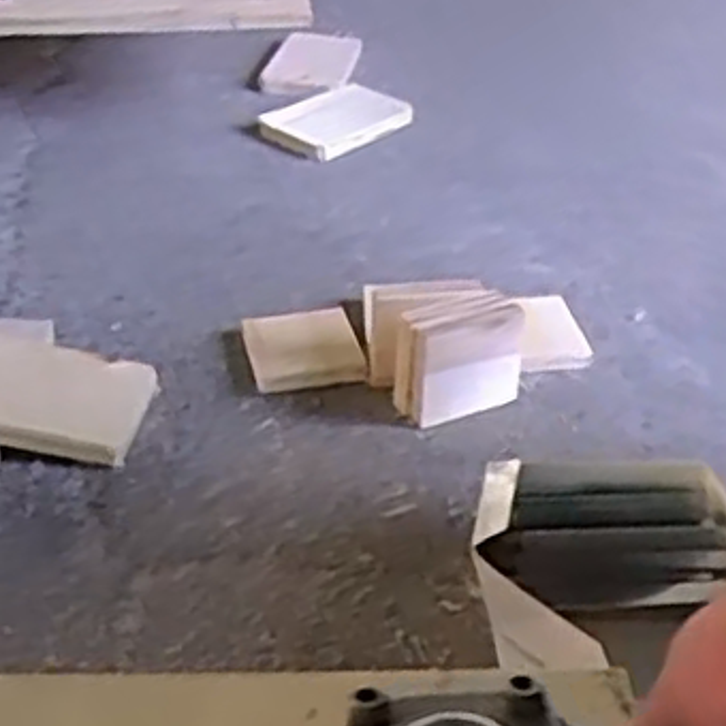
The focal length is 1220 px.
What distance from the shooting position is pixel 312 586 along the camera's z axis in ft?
2.223

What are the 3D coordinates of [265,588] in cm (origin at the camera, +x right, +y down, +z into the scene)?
(-5.2, 12.1, 67.3)

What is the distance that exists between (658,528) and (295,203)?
478 mm

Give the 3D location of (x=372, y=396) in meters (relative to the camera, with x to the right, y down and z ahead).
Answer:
(0.007, 0.022, 0.815)

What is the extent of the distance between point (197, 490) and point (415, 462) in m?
0.133

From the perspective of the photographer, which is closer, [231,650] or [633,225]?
[231,650]

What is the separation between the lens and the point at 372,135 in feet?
3.613

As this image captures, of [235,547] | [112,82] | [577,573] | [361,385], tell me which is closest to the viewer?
[577,573]

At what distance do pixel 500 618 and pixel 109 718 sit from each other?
0.740ft

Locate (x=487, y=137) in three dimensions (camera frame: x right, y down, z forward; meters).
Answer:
(0.117, -0.211, 1.125)

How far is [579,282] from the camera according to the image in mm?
942

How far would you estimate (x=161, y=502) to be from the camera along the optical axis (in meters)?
0.727

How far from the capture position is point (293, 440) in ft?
2.544

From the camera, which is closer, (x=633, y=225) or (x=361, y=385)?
(x=361, y=385)

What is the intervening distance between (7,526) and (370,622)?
219 millimetres

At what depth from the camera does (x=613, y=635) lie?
629 millimetres

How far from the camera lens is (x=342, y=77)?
118.5 cm

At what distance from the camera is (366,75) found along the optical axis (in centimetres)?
119.7

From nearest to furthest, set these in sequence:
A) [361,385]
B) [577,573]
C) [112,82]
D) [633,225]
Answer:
[577,573]
[361,385]
[633,225]
[112,82]

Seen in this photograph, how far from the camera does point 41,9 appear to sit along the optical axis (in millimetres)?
1003

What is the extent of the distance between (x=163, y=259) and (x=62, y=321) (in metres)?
0.116

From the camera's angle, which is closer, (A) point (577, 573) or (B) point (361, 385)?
(A) point (577, 573)

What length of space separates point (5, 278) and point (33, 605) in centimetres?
33.5
